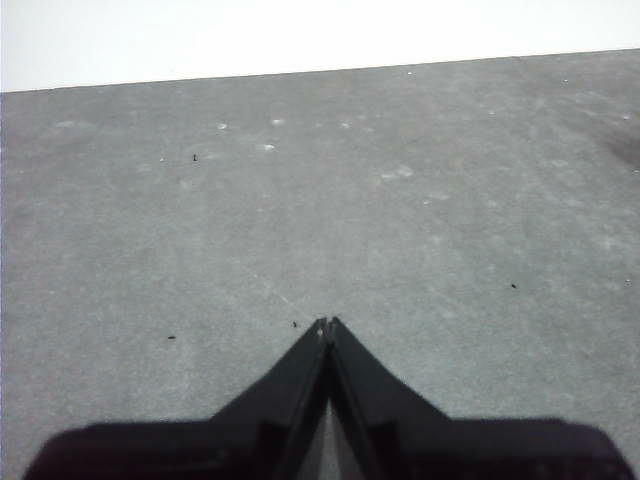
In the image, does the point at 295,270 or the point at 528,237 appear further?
the point at 528,237

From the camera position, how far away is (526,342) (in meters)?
0.259

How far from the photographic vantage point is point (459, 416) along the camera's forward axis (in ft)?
0.729

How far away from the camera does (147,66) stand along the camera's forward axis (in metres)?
0.664

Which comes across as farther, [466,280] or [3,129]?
[3,129]

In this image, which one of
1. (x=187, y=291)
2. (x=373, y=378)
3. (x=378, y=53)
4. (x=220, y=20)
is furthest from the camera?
(x=378, y=53)

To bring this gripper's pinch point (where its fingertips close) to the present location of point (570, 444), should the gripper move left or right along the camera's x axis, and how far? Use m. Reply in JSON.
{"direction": "right", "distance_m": 0.029}

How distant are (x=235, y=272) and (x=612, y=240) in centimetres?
27.5

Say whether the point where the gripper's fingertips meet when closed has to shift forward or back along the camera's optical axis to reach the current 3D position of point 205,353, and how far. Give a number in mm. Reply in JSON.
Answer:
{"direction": "forward", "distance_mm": 124}

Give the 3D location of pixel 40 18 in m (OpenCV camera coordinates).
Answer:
(-0.382, -0.296, 0.603)

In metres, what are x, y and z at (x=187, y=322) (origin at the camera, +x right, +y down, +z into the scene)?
(-0.085, 0.050, 0.276)

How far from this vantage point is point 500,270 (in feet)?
1.019

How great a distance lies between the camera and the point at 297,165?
17.50 inches

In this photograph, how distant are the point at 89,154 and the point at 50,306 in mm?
235

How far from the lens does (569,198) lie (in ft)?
1.265

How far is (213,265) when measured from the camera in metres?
0.320

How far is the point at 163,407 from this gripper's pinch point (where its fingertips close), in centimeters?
14.0

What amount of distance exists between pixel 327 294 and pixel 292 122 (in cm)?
30.2

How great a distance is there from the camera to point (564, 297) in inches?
11.36

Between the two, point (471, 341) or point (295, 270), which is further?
point (295, 270)

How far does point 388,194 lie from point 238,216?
13.0 centimetres

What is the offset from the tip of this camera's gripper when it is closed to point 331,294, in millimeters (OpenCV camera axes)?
(3, 8, 161)

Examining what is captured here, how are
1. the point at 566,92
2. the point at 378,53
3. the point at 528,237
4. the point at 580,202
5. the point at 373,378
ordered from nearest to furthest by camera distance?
the point at 373,378, the point at 528,237, the point at 580,202, the point at 566,92, the point at 378,53

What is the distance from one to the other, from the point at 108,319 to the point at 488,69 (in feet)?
2.084

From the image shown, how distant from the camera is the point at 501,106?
1.846 feet

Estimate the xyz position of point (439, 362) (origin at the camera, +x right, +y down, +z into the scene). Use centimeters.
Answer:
(6.1, 6.7, 24.8)

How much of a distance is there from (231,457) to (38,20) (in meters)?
0.739
